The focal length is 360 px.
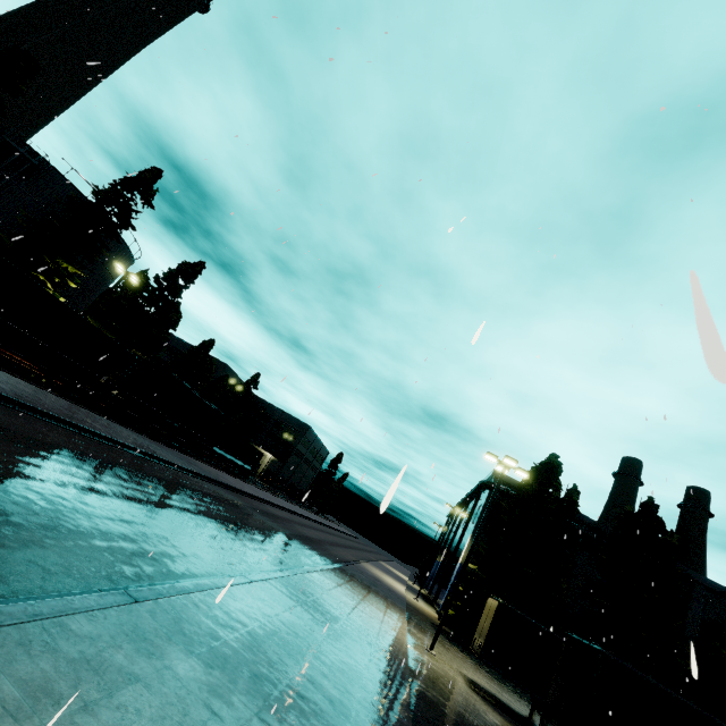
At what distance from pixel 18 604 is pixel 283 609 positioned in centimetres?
688

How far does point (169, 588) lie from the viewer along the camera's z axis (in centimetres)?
694

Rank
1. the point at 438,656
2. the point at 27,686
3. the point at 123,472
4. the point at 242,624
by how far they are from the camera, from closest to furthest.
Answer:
1. the point at 27,686
2. the point at 242,624
3. the point at 123,472
4. the point at 438,656

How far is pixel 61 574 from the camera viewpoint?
5.89m

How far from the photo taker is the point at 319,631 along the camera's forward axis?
9.85 meters

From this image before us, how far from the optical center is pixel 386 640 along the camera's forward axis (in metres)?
13.3

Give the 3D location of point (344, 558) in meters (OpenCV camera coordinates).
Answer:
(-1.75, 18.34, 34.03)

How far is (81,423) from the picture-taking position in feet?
56.3

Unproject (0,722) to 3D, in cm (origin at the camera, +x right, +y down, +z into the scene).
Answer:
(-300, 297, 301)

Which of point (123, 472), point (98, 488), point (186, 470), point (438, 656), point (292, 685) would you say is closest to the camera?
point (292, 685)

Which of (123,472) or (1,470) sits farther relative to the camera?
(123,472)

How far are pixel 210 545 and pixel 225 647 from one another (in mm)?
6939

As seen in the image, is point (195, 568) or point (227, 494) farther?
point (227, 494)

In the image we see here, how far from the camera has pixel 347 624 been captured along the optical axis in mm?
12195

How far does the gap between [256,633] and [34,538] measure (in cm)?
449

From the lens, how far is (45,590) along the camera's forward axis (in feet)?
17.4

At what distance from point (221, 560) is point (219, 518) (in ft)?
20.7

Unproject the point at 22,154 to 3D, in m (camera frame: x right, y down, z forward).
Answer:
(-27.32, -16.68, 29.09)

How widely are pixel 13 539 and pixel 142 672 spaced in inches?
138

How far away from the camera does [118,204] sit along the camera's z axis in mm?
31062

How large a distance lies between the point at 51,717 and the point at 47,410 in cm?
1622

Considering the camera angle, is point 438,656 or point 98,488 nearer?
point 98,488

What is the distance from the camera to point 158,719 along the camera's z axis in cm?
397
